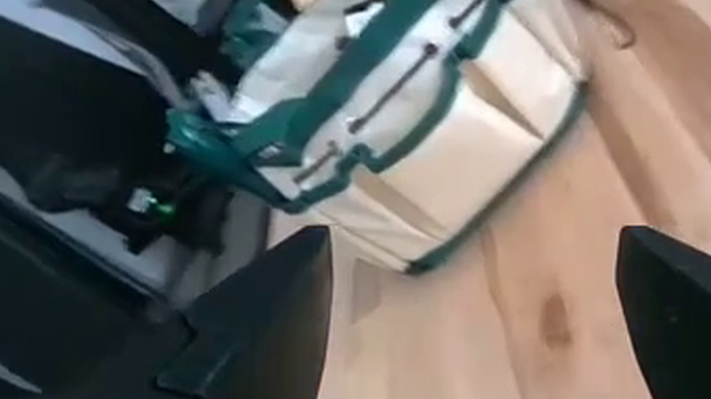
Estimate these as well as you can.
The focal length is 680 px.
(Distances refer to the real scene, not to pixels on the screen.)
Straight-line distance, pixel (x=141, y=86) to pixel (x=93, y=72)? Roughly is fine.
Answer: 0.2 m
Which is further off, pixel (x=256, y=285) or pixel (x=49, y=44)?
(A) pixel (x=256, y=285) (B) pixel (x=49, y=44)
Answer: (B)
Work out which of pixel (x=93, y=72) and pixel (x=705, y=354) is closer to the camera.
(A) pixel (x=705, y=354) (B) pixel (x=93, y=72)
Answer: (A)
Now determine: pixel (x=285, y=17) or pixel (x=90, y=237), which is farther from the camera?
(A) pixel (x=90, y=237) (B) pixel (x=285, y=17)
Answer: (A)
